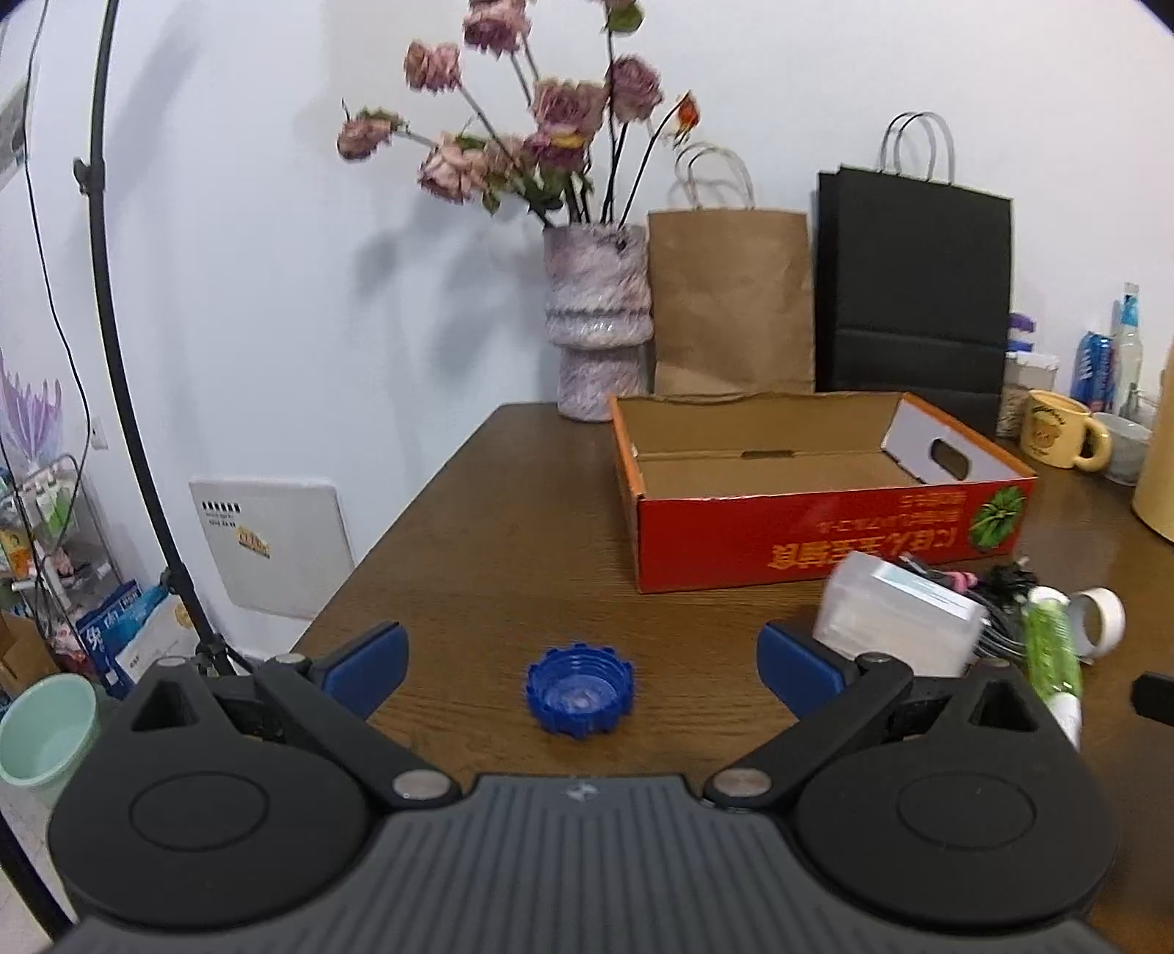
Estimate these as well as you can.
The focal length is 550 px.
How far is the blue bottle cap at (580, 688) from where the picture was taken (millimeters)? 273 mm from the camera.
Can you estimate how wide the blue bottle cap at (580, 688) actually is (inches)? I'd estimate 2.1 in.
